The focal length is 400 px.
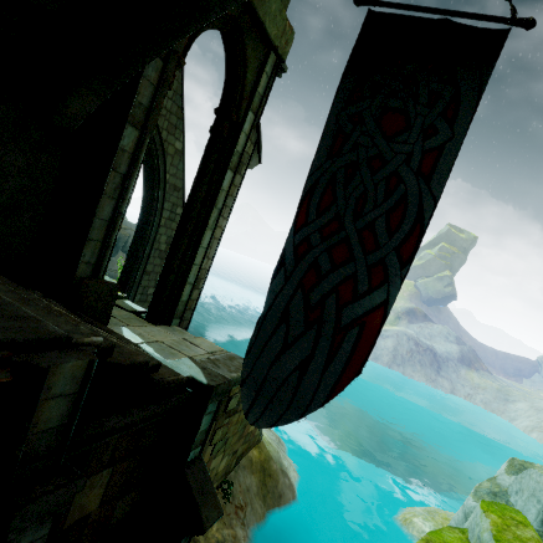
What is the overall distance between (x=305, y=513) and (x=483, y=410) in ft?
130

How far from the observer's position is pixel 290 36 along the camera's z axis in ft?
32.3

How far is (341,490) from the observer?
52.3 feet

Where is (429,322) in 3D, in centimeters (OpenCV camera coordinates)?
(2273, 748, 5780)

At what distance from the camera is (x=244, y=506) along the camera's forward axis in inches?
448

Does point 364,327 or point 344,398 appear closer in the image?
point 364,327

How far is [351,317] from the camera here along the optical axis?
4.46 m

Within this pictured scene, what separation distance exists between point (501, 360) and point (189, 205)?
76.7 m

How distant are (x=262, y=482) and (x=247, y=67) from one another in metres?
11.8

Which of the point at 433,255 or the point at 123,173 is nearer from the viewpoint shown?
the point at 123,173

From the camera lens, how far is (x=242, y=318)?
7391 centimetres

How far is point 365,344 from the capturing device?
425cm

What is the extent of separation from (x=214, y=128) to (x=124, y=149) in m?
3.01

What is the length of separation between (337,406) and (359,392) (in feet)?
10.5

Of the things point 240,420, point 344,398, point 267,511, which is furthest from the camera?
point 344,398

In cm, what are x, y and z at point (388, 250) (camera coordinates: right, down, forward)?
(129, -22, 446)

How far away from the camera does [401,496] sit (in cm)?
1740

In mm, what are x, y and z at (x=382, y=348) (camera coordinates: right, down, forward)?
(13749, 9713, 49620)

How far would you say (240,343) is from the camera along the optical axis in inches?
2141

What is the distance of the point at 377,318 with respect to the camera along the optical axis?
4295 mm

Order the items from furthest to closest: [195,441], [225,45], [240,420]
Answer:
[240,420]
[225,45]
[195,441]

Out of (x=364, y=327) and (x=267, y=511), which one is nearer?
(x=364, y=327)

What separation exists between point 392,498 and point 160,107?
17369mm
